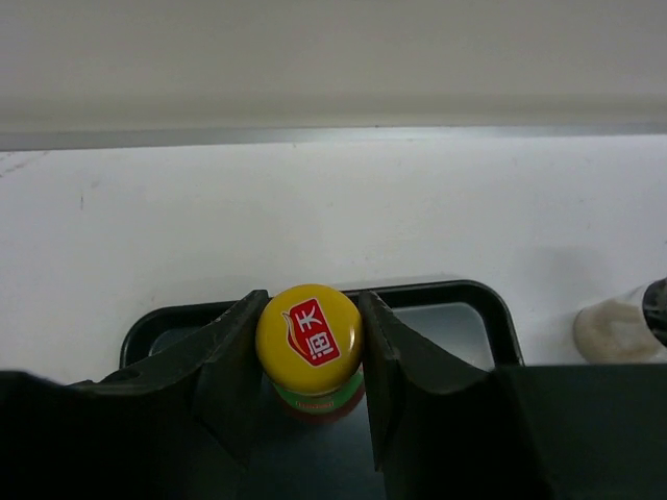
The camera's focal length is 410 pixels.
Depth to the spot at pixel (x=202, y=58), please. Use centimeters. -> I'd say 38.2 centimeters.
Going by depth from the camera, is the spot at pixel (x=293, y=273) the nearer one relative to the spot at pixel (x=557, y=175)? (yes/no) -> yes
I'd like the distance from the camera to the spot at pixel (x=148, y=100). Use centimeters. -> Maybe 43.1 centimeters.
